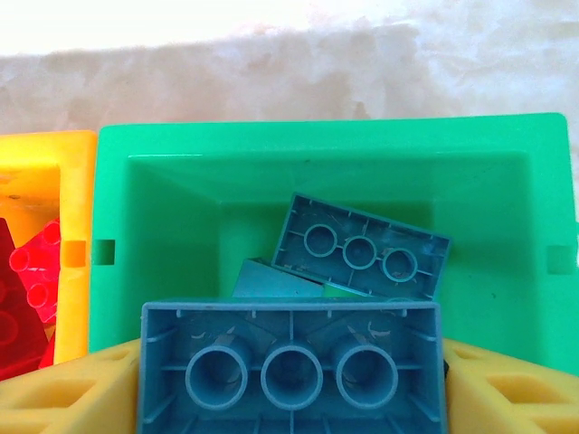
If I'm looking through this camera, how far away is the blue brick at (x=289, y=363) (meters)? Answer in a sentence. The blue brick at (x=289, y=363) appears at a camera distance of 0.079 metres.
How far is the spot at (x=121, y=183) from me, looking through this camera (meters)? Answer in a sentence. The distance between the lens and the spot at (x=121, y=183) is 0.104 metres.
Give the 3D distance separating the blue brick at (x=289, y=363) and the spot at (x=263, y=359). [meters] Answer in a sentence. The estimated distance from the spot at (x=263, y=359) to the blue brick at (x=289, y=363) is 0.006 metres.
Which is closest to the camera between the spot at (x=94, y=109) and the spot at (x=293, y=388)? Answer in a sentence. Between the spot at (x=94, y=109) and the spot at (x=293, y=388), the one that comes first in depth is the spot at (x=293, y=388).
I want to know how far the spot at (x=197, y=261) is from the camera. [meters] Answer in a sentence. The range from the camera to the spot at (x=197, y=261) is 0.147 metres.
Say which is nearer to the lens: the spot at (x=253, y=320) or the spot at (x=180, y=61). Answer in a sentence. In the depth comparison of the spot at (x=253, y=320) and the spot at (x=180, y=61), the closer one is the spot at (x=253, y=320).
